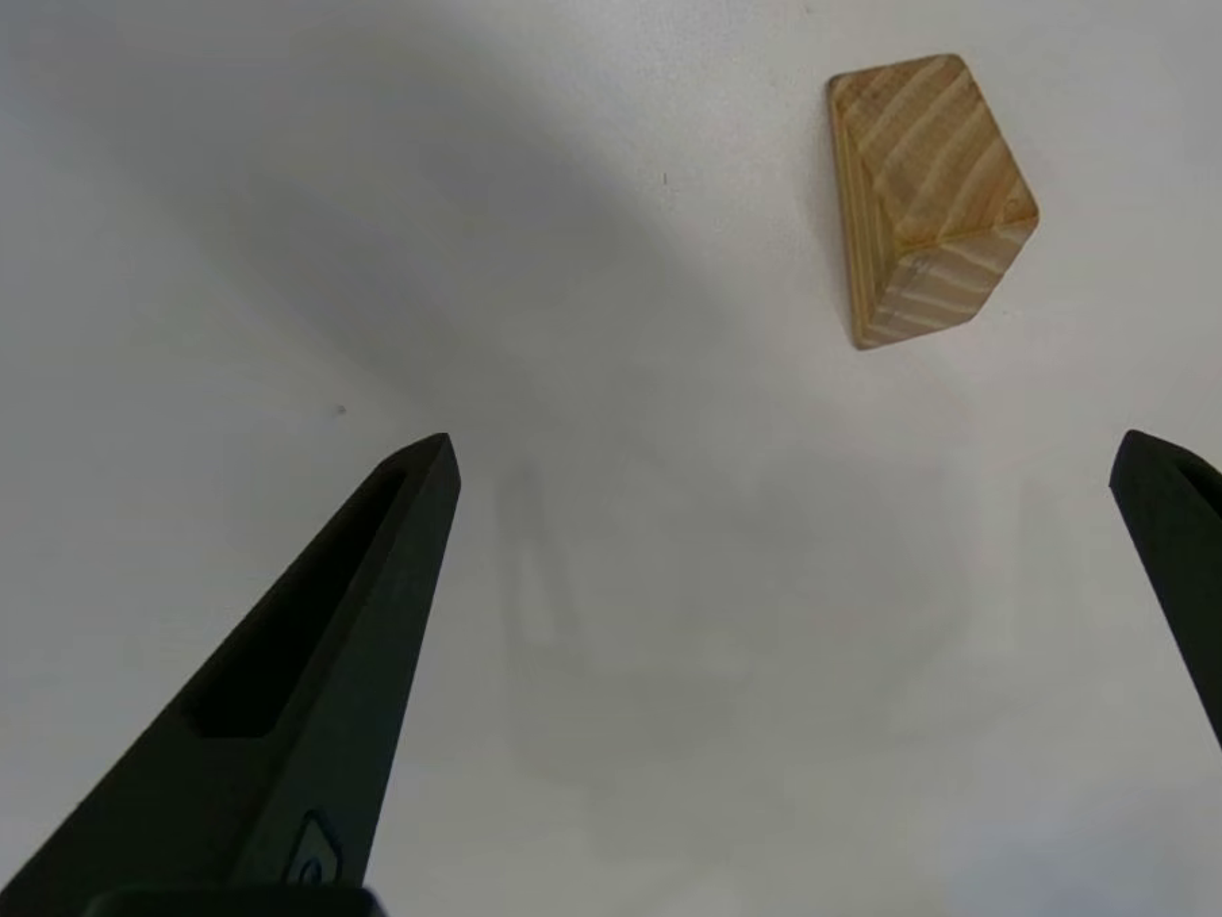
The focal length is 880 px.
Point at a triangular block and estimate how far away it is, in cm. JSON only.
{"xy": [929, 198], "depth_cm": 13.8}
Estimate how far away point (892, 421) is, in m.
0.176
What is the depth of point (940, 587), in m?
0.199
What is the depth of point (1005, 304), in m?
0.171
